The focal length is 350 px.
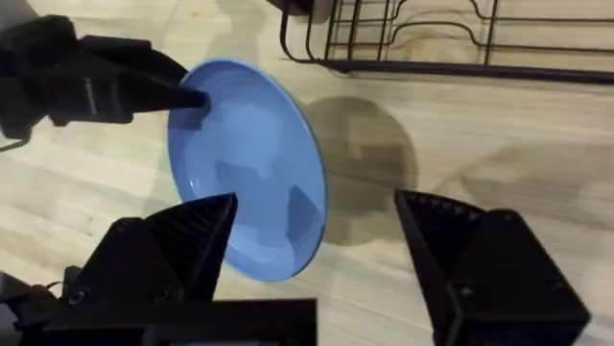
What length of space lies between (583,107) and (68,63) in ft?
1.39

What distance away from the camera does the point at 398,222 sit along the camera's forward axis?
1.290 feet

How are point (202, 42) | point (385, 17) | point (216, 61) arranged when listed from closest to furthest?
1. point (216, 61)
2. point (385, 17)
3. point (202, 42)

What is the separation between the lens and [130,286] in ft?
0.39

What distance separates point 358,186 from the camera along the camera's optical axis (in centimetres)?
41.2

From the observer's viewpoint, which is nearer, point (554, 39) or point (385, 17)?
point (554, 39)

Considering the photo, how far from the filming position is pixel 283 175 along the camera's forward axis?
0.793 feet

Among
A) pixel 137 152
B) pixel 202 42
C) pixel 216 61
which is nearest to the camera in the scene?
pixel 216 61

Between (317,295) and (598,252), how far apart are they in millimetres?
291

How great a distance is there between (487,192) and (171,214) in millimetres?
313

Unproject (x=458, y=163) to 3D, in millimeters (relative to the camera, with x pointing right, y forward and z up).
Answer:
(154, 369, 4)

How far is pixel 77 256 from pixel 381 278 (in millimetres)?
539

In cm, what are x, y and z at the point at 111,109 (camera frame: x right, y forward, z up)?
(-13.1, 23.1, 3.9)

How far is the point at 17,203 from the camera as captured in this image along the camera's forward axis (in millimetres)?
688

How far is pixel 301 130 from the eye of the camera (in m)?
0.22

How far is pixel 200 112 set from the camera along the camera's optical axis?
280 millimetres

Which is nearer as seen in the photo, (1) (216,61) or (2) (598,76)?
(1) (216,61)

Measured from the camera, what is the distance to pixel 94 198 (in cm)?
59.7

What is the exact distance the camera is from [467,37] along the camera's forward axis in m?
0.37

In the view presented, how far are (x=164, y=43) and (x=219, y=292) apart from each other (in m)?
0.38

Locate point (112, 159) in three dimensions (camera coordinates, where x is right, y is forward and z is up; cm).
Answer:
(-32.7, 57.8, 1.5)

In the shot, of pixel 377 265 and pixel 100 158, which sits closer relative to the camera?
pixel 377 265

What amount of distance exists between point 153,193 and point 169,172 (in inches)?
1.80
